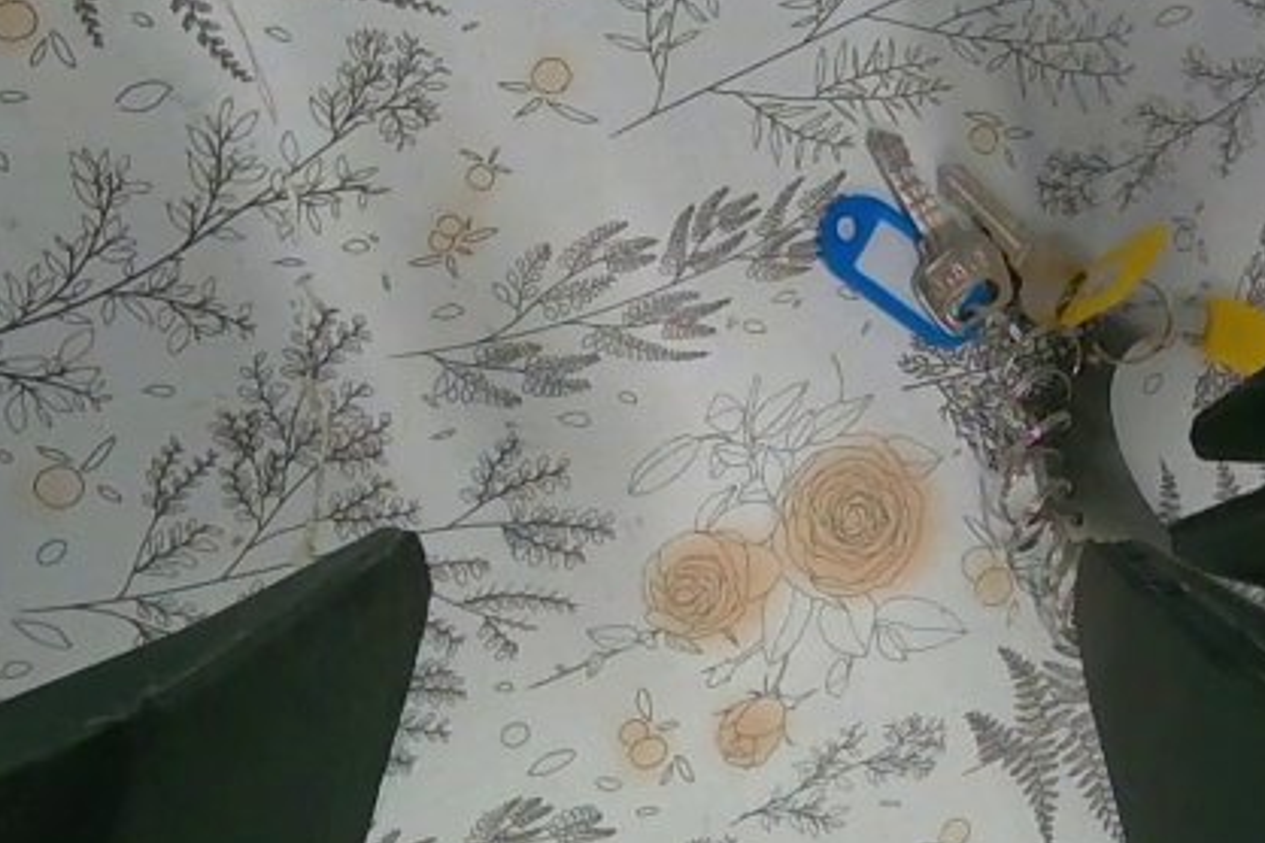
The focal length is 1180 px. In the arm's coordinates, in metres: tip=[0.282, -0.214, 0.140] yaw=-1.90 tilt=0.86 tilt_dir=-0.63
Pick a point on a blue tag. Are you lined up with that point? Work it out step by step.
Blue tag: pixel (860, 216)
Spot straight below the gripper: (571, 460)
Gap right in the picture: about 0.068 m
Gap up in the picture: about 0.057 m
Picture right, in the arm's axes = (cos(yaw), sin(yaw)) = (cos(-1.90), sin(-1.90)) = (-0.323, -0.946)
Picture up, in the arm's axes = (-sin(yaw), cos(yaw)) = (0.946, -0.323)
Move = gap right * picture right + gap up * picture up = 0.068 * (-0.323, -0.946) + 0.057 * (0.946, -0.323) = (0.032, -0.083) m
Target = tip + move = (0.282, -0.214) + (0.032, -0.083) = (0.314, -0.297) m
Distance to move = sqrt(0.032^2 + (-0.083)^2) = 0.089 m
Lined up (within 0.02 m)? 0.089 >= 0.02, so no
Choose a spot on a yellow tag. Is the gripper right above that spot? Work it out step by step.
Yellow tag: pixel (1114, 274)
Spot straight below the gripper: (571, 460)
Gap right in the picture: about 0.130 m
Gap up in the picture: about 0.043 m
Picture right, in the arm's axes = (cos(yaw), sin(yaw)) = (cos(-1.90), sin(-1.90)) = (-0.323, -0.946)
Picture up, in the arm's axes = (-sin(yaw), cos(yaw)) = (0.946, -0.323)
Move = gap right * picture right + gap up * picture up = 0.130 * (-0.323, -0.946) + 0.043 * (0.946, -0.323) = (-0.001, -0.137) m
Target = tip + move = (0.282, -0.214) + (-0.001, -0.137) = (0.281, -0.351) m
Distance to move = sqrt((-0.001)^2 + (-0.137)^2) = 0.137 m
Lined up (within 0.02 m)? 0.137 >= 0.02, so no
